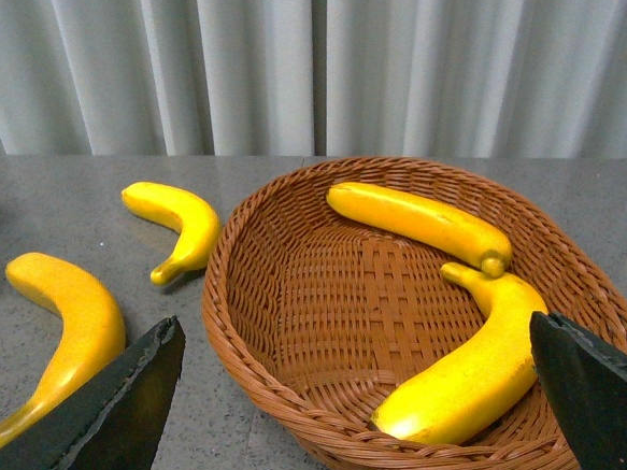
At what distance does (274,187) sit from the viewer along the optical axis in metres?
0.395

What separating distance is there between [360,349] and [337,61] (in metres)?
0.429

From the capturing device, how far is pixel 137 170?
603 millimetres

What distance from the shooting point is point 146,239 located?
1.444 ft

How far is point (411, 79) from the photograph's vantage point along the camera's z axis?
59.9 cm

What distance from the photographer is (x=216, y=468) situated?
23.3 centimetres

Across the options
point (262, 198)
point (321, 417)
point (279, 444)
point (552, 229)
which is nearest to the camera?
point (321, 417)

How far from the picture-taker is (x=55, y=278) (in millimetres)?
327

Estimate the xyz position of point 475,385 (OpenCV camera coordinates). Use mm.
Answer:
(84, 78, 222)

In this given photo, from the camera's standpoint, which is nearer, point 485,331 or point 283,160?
point 485,331

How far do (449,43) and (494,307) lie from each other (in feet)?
1.433

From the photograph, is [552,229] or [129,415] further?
[552,229]

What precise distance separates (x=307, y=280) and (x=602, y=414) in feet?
0.937

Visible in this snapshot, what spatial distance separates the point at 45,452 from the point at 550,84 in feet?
2.327

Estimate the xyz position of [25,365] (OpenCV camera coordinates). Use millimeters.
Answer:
(-202, 91, 296)

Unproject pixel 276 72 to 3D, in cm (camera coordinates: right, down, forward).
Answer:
(-5.2, -23.2, 60.7)

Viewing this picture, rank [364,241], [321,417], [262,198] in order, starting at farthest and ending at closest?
[364,241] > [262,198] > [321,417]

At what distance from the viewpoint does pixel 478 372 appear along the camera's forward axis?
0.228 metres

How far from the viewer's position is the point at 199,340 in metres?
0.314

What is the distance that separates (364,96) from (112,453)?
0.617m

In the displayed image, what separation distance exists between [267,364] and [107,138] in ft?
1.747

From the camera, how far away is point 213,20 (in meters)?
0.563

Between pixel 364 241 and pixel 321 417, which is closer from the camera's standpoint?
pixel 321 417
